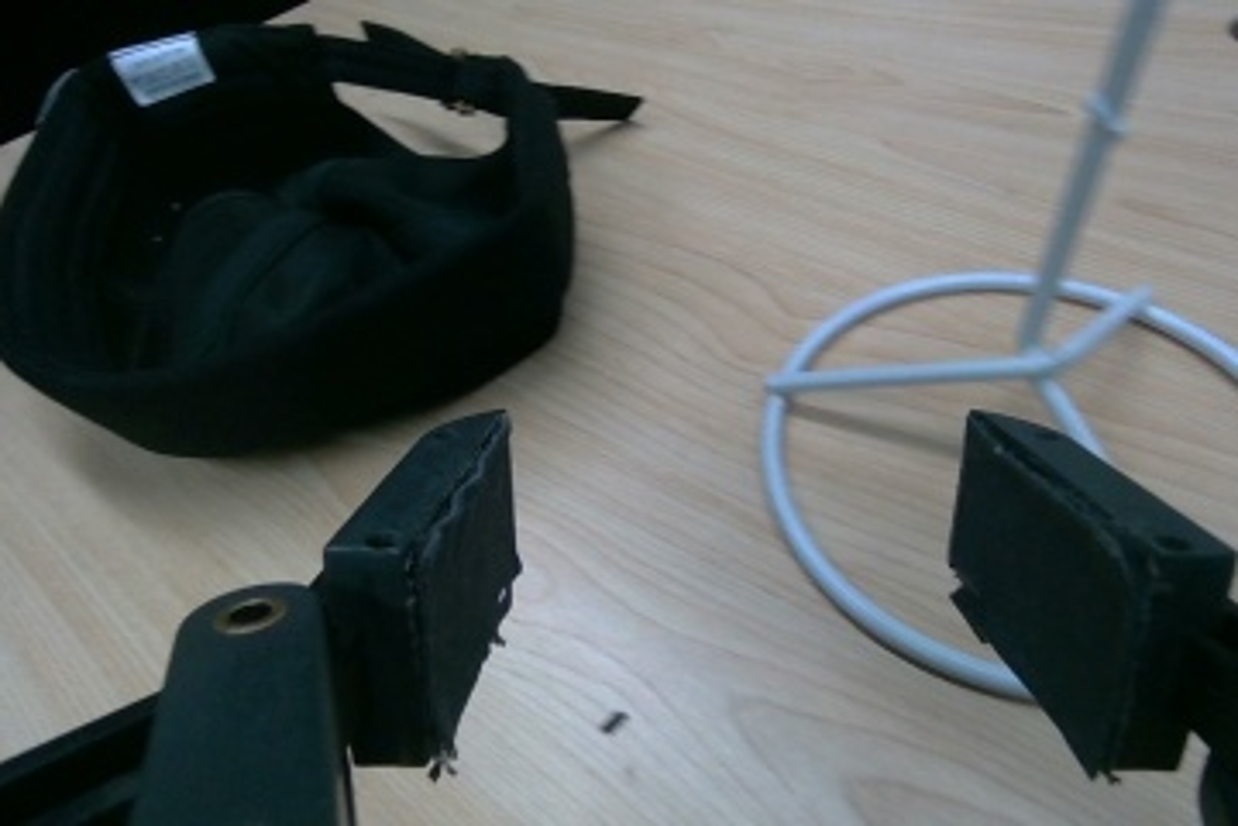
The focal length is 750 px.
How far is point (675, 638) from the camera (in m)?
0.17
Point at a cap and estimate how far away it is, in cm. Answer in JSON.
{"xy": [269, 242], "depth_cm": 24.3}
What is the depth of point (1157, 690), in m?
0.07
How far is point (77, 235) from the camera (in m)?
0.26
